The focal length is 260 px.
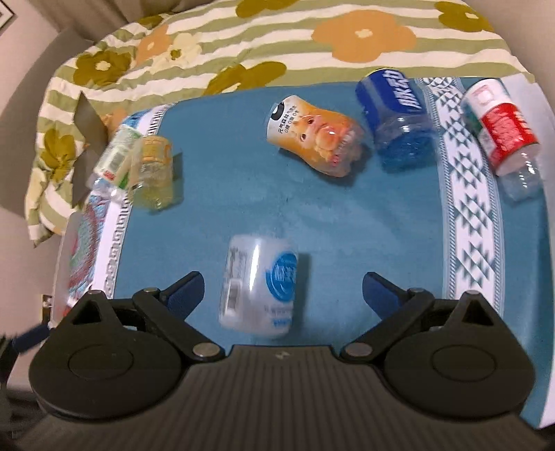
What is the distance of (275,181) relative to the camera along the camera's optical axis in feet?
0.900

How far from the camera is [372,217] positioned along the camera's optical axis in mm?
233

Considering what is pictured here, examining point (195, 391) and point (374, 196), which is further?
point (374, 196)

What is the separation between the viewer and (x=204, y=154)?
1.043 feet

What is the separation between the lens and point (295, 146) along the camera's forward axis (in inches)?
9.21

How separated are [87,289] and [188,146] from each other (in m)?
0.277

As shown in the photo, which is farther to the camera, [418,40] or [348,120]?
[418,40]

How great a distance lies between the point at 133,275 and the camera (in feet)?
0.956

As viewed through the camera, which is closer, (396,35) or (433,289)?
(433,289)

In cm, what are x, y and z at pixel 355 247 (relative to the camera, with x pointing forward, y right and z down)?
(22.9, 6.8, 3.1)

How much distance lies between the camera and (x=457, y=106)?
0.786 feet

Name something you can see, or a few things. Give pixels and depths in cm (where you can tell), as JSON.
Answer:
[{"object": "orange cup", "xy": [315, 137], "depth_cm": 21.5}, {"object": "blue round label", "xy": [282, 277], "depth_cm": 18.9}, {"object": "cloth", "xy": [225, 207], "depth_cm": 28.2}, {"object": "blue cup", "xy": [395, 115], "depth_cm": 19.5}, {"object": "red-and-white cup", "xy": [500, 128]}]

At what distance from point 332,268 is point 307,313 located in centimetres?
4.7

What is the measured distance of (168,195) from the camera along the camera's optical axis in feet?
0.951

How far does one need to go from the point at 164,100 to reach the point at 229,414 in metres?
0.856

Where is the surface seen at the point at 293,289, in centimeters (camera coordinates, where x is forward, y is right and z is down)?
(19.9, 1.0, 6.0)

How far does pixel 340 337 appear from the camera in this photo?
0.674 feet

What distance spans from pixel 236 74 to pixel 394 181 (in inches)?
23.08
